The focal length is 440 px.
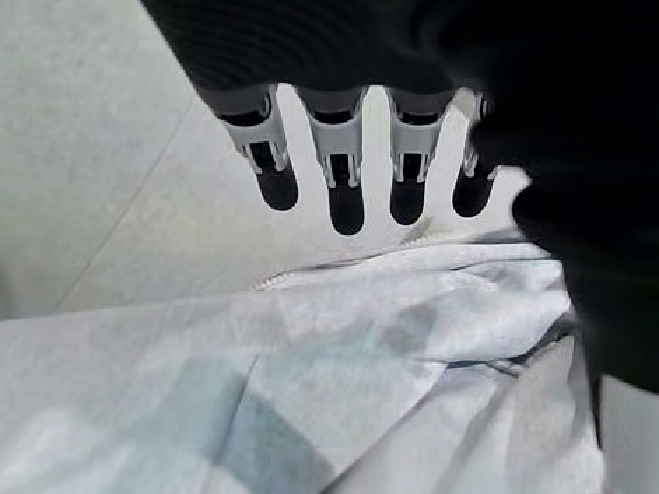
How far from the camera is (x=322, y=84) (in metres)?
0.081

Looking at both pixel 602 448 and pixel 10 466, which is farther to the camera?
pixel 10 466

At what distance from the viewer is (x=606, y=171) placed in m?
0.051

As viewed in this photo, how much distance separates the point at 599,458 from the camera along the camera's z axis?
0.152 metres

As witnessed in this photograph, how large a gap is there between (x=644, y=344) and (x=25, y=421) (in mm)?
183

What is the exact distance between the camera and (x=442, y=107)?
0.404 feet

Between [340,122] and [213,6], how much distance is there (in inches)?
3.04

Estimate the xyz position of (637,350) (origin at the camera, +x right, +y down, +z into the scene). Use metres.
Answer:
(0.043, 0.015, 0.057)

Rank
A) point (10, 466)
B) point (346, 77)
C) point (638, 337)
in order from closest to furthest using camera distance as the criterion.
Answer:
point (638, 337), point (346, 77), point (10, 466)

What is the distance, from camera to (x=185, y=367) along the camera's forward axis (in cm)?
17.4

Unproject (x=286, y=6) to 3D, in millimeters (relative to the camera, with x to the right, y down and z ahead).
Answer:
(-6, -34, 66)

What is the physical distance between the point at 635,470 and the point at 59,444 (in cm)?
16.9

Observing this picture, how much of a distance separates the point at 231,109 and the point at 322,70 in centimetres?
4.7

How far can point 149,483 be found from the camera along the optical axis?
149 mm

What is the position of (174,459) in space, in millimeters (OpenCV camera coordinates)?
(-53, 74, 154)

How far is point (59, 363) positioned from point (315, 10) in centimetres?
16.0

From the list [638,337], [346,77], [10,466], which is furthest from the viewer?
[10,466]

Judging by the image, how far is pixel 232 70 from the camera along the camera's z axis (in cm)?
8.2

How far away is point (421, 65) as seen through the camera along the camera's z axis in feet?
0.243

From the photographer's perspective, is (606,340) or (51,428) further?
(51,428)

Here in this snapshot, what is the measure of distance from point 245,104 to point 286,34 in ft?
0.154

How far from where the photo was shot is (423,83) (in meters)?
0.082

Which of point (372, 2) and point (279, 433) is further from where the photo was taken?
point (279, 433)
